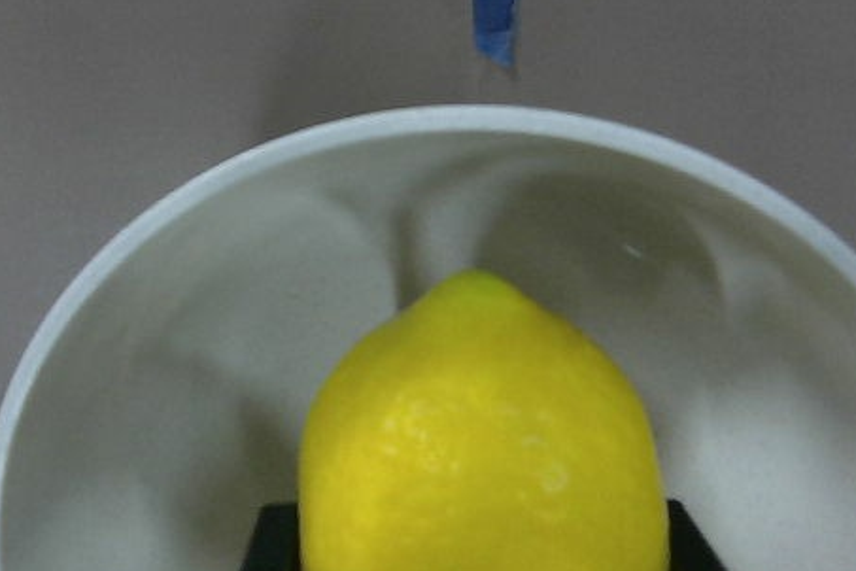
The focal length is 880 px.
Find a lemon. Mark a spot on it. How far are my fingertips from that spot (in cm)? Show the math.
Where the fingertips would meet: at (469, 547), depth ≈ 16.0 cm
Lemon: at (486, 537), depth ≈ 13.6 cm
Ahead = object depth − fingertip depth = 13.6 − 16.0 = -2.4 cm
Right of the fingertips ≈ 0.1 cm
Down from the fingertips ≈ -1.0 cm
Straight-line distance = √(ahead² + right² + down²) = √((-2.4)² + 0.1² + (-1.0)²) = 2.6 cm
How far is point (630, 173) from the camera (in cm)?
14.8
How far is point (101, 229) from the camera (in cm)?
20.0
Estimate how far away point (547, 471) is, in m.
0.137
